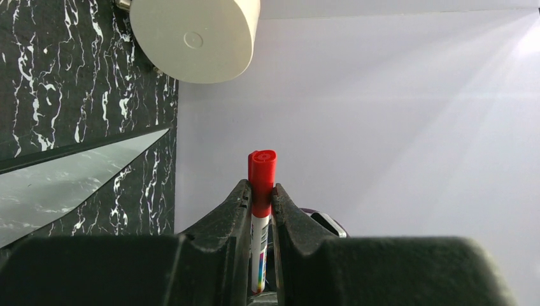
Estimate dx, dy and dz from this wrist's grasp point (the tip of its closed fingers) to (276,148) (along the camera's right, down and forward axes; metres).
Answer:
(0.033, -0.038, 0.610)

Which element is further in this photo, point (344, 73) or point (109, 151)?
point (344, 73)

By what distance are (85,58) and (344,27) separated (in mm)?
640

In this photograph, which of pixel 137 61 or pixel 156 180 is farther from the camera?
pixel 156 180

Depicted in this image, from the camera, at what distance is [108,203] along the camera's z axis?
1.607 feet

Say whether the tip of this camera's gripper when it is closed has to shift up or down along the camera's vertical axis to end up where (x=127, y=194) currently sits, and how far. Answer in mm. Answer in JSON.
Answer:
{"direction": "down", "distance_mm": 59}

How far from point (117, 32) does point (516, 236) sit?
1.00 m

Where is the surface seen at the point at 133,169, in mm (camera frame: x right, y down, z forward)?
(-270, 28, 563)

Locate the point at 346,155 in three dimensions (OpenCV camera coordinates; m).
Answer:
(0.218, -0.001, 0.734)

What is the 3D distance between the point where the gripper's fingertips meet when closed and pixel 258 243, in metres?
0.04

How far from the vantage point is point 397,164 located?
2.340 ft

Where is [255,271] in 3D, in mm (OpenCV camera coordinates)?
(-6, 73, 175)

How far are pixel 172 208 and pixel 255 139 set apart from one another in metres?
0.29

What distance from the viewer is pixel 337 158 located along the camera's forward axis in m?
0.74

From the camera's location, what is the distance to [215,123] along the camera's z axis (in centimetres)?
78.4

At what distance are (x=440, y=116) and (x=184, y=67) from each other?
2.124ft

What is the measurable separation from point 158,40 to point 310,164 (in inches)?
18.29

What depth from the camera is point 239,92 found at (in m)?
0.79

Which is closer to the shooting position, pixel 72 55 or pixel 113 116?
pixel 72 55

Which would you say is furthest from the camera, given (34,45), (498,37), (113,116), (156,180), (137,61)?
(498,37)

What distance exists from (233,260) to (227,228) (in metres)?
0.02

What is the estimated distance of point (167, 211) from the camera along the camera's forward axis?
0.71 m

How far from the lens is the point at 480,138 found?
0.69 m

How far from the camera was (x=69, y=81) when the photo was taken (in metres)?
0.41

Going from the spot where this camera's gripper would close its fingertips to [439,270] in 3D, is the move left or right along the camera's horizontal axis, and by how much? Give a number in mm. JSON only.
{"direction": "right", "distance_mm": 22}

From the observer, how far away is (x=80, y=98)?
42.8 cm

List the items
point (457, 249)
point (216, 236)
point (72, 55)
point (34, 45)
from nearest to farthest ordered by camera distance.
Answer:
point (457, 249) → point (216, 236) → point (34, 45) → point (72, 55)
